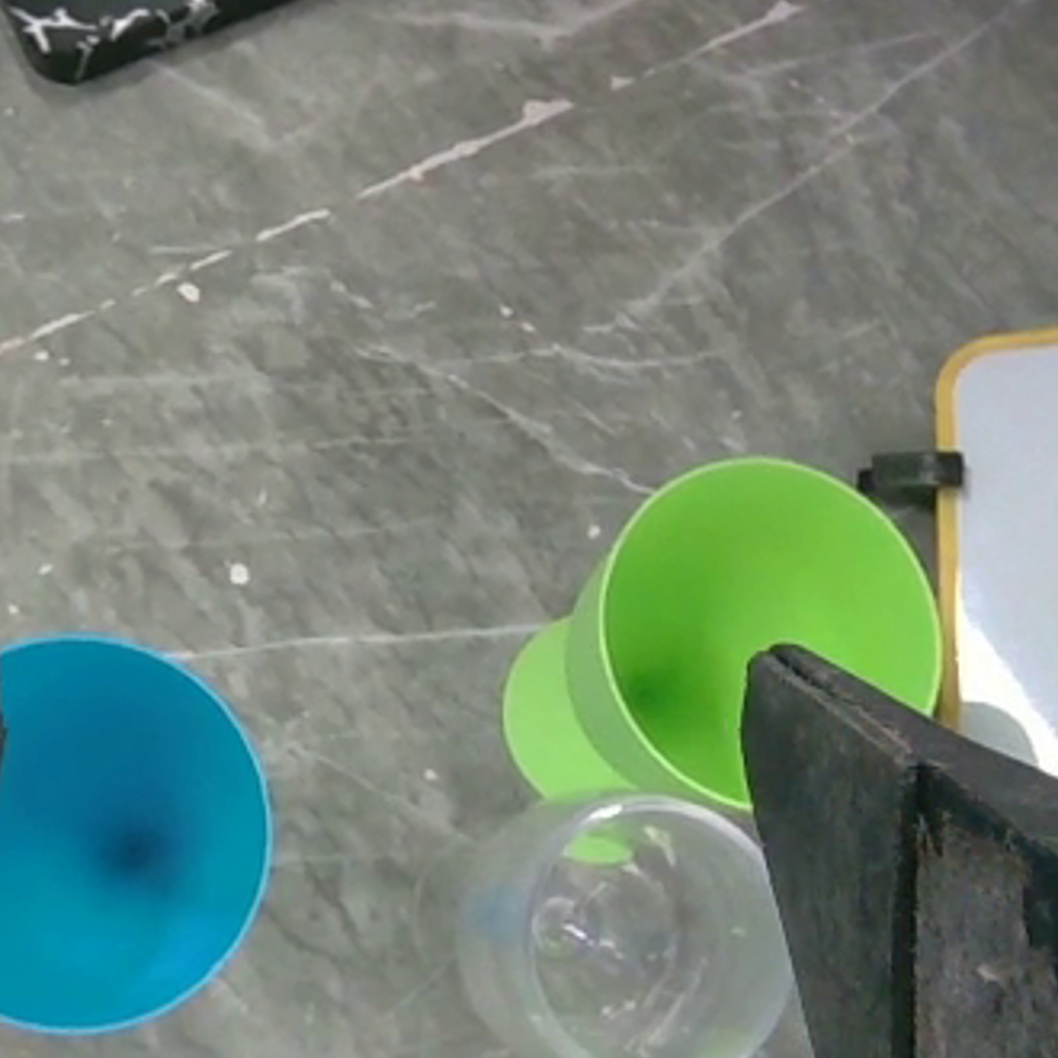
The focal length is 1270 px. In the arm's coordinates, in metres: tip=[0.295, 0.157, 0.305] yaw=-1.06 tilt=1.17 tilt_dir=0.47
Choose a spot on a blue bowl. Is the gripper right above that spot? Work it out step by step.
Blue bowl: pixel (126, 835)
Going straight down, the gripper lands at: (336, 803)
Gap right in the image ≈ -0.064 m
Gap up in the image ≈ -0.012 m
Image right, in the arm's axes = (cos(yaw), sin(yaw)) = (cos(-1.06), sin(-1.06)) = (0.489, -0.872)
Image up, in the arm's axes = (-sin(yaw), cos(yaw)) = (0.872, 0.489)
Move = gap right × image right + gap up × image up = -0.064 × (0.489, -0.872) + (-0.012) × (0.872, 0.489) = (-0.042, 0.050) m
New position = tip + move = (0.295, 0.157) + (-0.042, 0.050) = (0.253, 0.207) m
Distance to move = √((-0.042)² + 0.050²) = 0.065 m
Lined up (within 0.02 m)? 0.065 ≥ 0.02, so no
